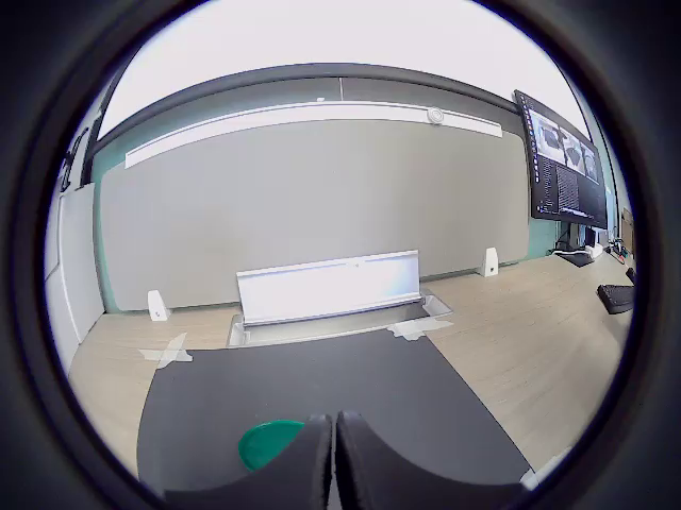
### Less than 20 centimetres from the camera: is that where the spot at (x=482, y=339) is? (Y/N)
N.

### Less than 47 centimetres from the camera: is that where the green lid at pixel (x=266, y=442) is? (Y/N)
Y.

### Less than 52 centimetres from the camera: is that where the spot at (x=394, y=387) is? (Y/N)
Y.

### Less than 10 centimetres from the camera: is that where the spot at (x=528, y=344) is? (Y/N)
N.

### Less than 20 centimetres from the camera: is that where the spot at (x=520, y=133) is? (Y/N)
N.

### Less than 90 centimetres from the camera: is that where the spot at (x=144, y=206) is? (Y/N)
Y.

